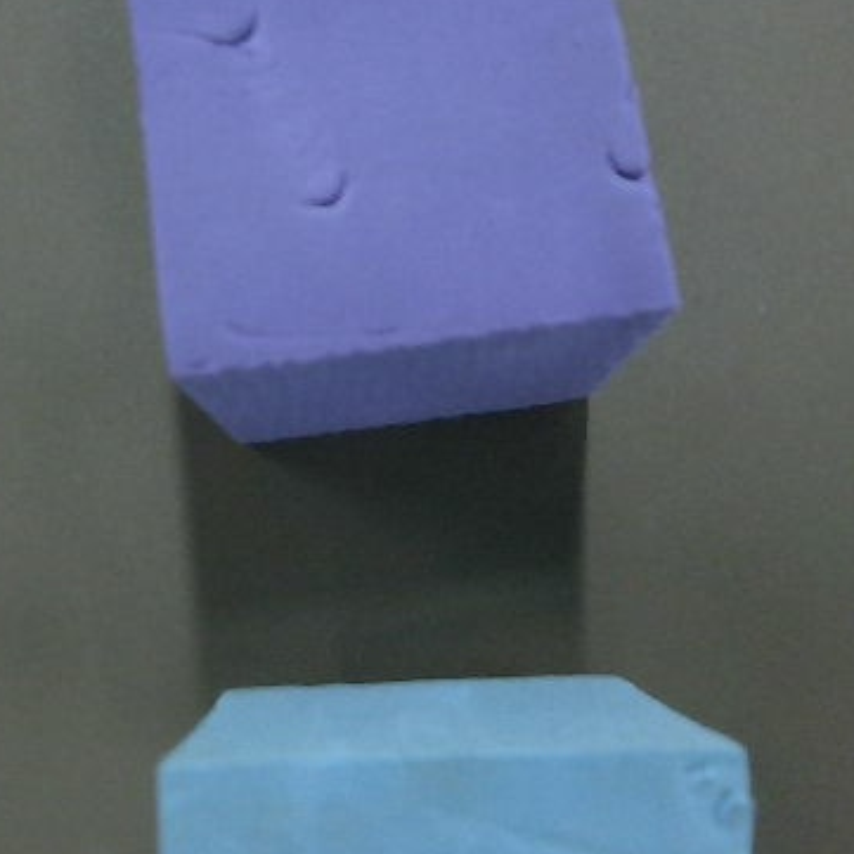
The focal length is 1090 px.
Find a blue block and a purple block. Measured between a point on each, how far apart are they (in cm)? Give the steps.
Blue block: at (469, 814), depth ≈ 11.3 cm
Purple block: at (405, 206), depth ≈ 13.2 cm
Gap in the image plane ≈ 6.6 cm
Depth gap = 13.2 - 11.3 = 1.9 cm
Distance = sqrt(gap in the image plane^2 + depth gap^2) = sqrt(6.6^2 + 1.9^2) = 6.9 cm
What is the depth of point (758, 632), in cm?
18.1
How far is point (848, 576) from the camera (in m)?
0.18
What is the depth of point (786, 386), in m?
0.19
